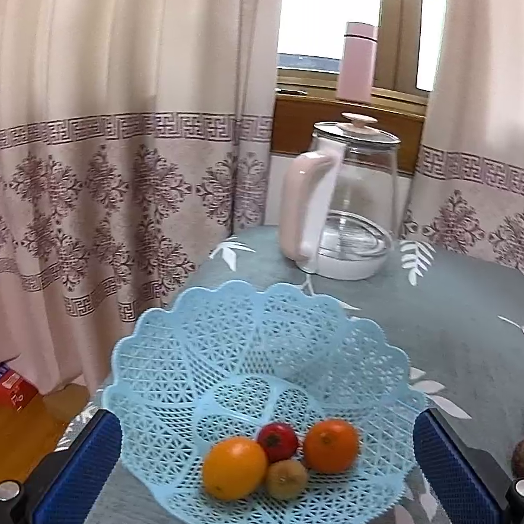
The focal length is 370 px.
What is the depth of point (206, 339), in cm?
30.1
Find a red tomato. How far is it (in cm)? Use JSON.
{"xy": [279, 440], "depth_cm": 22.8}
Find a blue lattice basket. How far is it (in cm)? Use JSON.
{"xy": [236, 357], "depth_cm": 31.0}
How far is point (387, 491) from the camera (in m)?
0.19
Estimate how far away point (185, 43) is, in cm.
49.8
